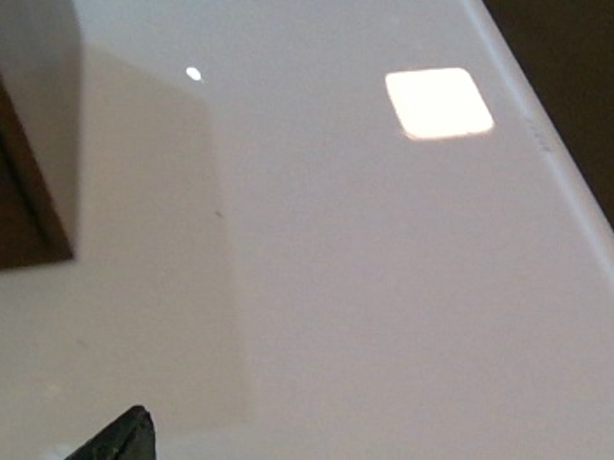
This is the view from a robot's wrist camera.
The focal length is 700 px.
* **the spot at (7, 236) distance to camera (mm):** 432
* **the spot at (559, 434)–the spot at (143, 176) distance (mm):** 346
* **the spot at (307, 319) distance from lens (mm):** 456
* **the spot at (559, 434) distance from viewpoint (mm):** 406
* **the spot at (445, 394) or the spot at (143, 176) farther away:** spot at (143, 176)
